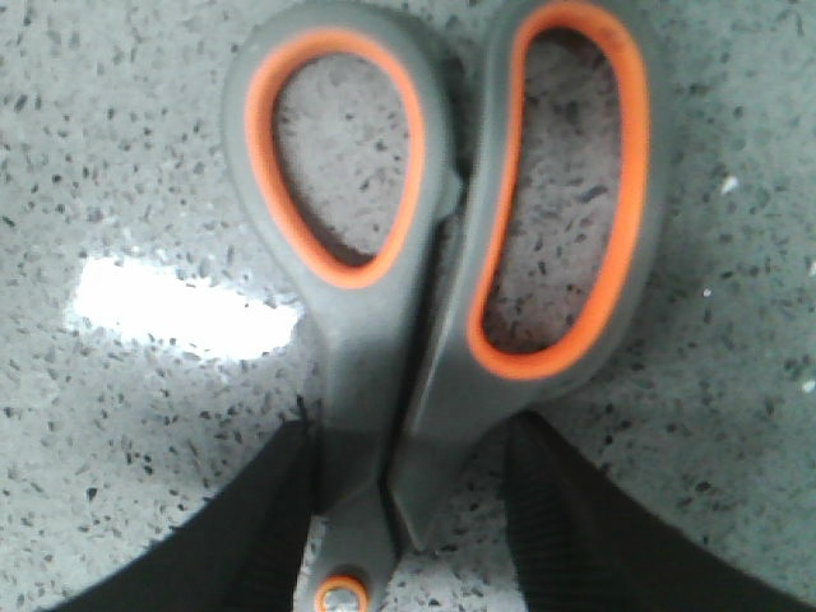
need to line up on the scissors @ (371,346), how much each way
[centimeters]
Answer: left 0.8 and up 2.3
